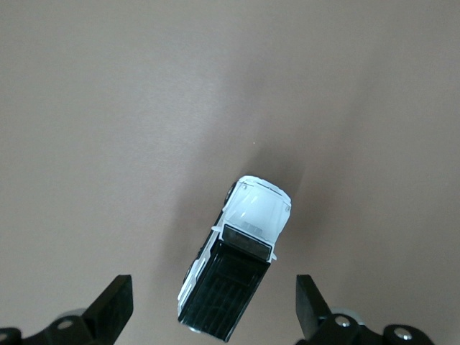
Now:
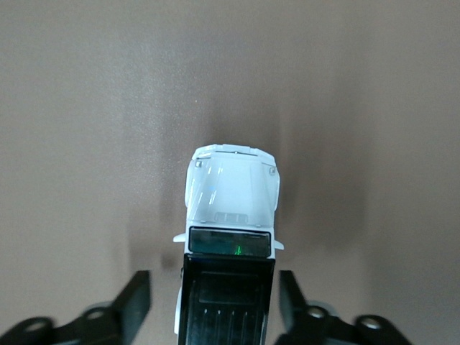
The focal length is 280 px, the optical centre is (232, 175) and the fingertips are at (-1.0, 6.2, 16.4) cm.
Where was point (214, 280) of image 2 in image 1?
[230, 262]
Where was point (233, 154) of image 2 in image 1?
[267, 189]
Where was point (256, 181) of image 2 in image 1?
[275, 212]
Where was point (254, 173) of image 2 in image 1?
[276, 206]
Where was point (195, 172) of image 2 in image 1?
[240, 191]
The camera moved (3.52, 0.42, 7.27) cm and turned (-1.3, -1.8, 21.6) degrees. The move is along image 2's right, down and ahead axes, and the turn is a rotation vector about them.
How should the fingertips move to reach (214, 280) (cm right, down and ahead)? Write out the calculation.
Match in image 1: (230, 262)
Lens distortion: small
With the camera's turn undone = (230, 262) rotated by (1.3, 1.8, -21.6) degrees = (269, 248)
Disparity in x = 269 − 214 = 55 px
Pixels from centre = 269 − 232 = 37 px
Depth = (focal length × move right − pixels from centre × move ahead) ÷ disparity = (280 × 3.52 − 37 × 7.27) ÷ 55 = (985.6 − 268.99) ÷ 55 = 716.61 ÷ 55 = 13.0 cm
Right of the camera = (x − centre x) × depth ÷ focal length = (214 − 232) × 13.0 ÷ 280 = -0.8 cm
Down from the camera = (y − centre y) × depth ÷ focal length = (280 − 175) × 13.0 ÷ 280 = 4.9 cm
Offset = (right, down, depth) − fingertips = (-0.8, 4.9, 13.0) − (-1.0, 6.2, 16.4) = (0.2, -1.3, -3.4) cm
Would the fingertips close on that exact spot? maybe
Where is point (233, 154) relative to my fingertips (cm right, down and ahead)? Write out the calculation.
Match in image 1: (267, 189)
Lens distortion: small
With the camera's turn undone = (267, 189) rotated by (1.3, 1.8, -21.6) degrees = (277, 167)
Disparity in x = 277 − 233 = 44 px
Pixels from centre = 277 − 232 = 45 px
Depth = (focal length × move right − pixels from centre × move ahead) ÷ disparity = (280 × 3.52 − 45 × 7.27) ÷ 44 = (985.6 − 327.15) ÷ 44 = 658.45 ÷ 44 = 15.0 cm
Right of the camera = (x − centre x) × depth ÷ focal length = (233 − 232) × 15.0 ÷ 280 = 0.1 cm
Down from the camera = (y − centre y) × depth ÷ focal length = (154 − 175) × 15.0 ÷ 280 = -1.1 cm
Offset = (right, down, depth) − fingertips = (0.1, -1.1, 15.0) − (-1.0, 6.2, 16.4) = (1.1, -7.3, -1.4) cm
Would the fingertips close on that exact spot? no
